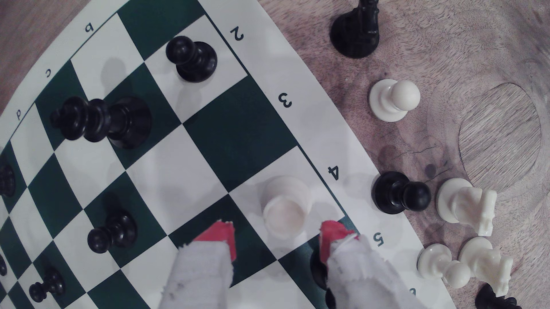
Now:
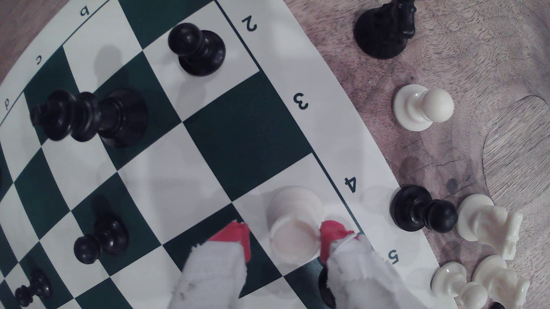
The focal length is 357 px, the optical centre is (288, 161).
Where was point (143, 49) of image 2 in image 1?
[144, 60]
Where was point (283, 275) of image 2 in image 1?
[277, 259]
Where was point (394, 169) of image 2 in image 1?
[373, 158]
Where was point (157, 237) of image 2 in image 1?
[163, 228]
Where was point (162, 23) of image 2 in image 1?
[161, 36]
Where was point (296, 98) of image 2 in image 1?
[281, 97]
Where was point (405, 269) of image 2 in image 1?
[390, 251]
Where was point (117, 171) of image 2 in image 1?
[125, 170]
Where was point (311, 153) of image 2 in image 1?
[296, 146]
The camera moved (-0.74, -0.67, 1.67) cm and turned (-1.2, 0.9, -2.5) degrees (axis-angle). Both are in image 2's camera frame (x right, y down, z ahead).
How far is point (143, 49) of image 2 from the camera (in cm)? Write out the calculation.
Match in image 1: (144, 60)
Lens distortion: too large to triangulate
Estimated depth ≈ 13.2 cm
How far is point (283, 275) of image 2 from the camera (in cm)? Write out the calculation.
Match in image 1: (277, 259)
Lens distortion: too large to triangulate
Estimated depth ≈ 14.1 cm
